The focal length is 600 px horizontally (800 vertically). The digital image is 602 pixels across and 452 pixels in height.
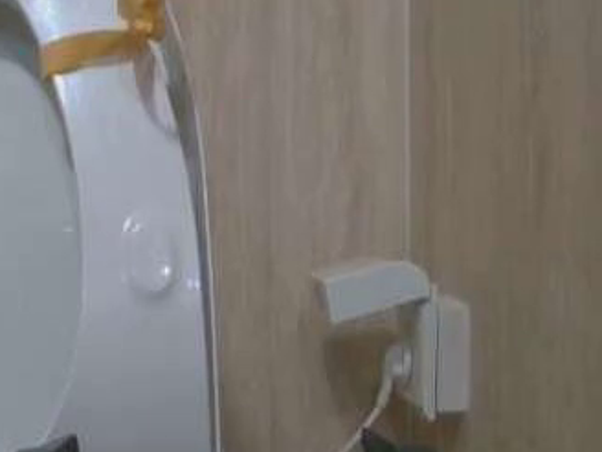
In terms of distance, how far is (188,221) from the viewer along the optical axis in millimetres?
376

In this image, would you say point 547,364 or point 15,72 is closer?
point 15,72

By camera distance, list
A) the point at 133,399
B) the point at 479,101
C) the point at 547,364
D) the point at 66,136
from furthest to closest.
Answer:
the point at 479,101, the point at 547,364, the point at 66,136, the point at 133,399

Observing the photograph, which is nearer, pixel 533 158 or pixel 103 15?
pixel 103 15

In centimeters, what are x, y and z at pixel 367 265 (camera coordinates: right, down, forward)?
(6.6, 3.1, 63.2)

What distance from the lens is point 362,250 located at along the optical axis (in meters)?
0.750

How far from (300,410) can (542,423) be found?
10.42 inches

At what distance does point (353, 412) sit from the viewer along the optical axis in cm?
72.5

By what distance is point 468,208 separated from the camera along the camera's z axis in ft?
2.275

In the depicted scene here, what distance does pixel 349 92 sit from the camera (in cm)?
77.0

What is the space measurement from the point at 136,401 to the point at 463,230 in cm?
46.7

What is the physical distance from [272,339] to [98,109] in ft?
1.201

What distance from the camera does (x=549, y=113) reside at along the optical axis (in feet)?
1.860

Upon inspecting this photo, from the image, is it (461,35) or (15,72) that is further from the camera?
(461,35)

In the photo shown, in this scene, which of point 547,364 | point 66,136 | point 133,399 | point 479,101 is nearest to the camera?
point 133,399

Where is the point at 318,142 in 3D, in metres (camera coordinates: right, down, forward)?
(0.019, -0.077, 0.755)

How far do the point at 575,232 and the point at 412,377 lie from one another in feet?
0.701

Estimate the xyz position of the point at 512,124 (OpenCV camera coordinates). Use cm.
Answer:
(20.0, -7.2, 61.8)

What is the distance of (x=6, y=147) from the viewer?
44.5 cm

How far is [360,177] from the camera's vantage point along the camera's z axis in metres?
0.760

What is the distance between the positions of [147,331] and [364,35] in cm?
51.9

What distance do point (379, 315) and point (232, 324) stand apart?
0.577 feet

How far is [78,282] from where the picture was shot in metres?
0.433
